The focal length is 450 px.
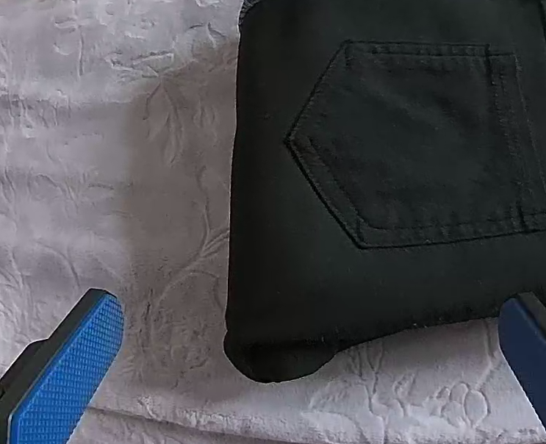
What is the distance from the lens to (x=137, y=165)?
259 millimetres

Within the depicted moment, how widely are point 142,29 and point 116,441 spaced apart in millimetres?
259

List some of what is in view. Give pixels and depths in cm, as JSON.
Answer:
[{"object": "soft purple bedspread", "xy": [69, 72], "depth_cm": 27.4}, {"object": "black pants", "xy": [465, 162], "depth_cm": 18.7}]

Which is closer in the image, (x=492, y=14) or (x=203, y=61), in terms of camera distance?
(x=492, y=14)

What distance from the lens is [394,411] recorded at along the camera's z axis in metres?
0.209

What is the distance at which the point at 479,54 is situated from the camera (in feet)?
0.642

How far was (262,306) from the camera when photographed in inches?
8.17

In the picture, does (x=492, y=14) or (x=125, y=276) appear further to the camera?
(x=125, y=276)

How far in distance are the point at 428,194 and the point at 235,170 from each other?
0.293 feet

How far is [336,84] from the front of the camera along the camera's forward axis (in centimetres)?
20.0

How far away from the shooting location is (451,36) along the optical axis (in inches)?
7.82

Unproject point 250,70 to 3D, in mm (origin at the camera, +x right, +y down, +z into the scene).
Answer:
(-12, -75, 217)

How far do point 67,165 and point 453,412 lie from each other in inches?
10.45

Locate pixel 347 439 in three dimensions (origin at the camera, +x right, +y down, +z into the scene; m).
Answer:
(0.035, 0.110, 0.207)

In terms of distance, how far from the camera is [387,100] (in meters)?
0.196

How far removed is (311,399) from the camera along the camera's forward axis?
21.8 cm

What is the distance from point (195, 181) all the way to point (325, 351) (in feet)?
0.384
